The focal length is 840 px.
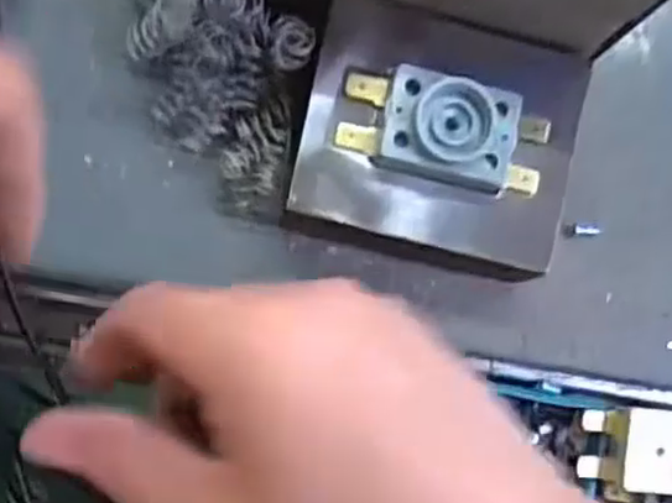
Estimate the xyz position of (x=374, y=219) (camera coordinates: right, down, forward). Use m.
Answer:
(0.011, -0.008, 0.249)

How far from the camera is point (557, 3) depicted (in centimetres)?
23.8

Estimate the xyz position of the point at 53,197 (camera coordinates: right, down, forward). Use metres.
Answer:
(-0.086, -0.015, 0.259)

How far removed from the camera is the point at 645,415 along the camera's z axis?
0.896 feet

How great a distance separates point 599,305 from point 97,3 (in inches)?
7.35

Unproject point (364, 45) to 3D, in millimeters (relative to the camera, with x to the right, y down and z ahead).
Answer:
(8, -58, 256)

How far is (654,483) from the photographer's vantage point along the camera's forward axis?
0.882 feet

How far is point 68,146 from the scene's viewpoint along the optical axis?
261 millimetres

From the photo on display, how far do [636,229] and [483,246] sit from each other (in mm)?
63

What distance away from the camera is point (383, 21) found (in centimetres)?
25.7

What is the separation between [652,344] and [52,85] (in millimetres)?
209

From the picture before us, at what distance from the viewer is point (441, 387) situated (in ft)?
0.635

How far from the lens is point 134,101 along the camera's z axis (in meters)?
0.268

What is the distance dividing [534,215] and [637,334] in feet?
0.202

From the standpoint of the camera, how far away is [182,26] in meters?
0.258

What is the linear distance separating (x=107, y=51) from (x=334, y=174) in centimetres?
8.3

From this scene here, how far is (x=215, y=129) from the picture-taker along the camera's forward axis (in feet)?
0.861

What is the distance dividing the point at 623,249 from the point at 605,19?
0.077 meters
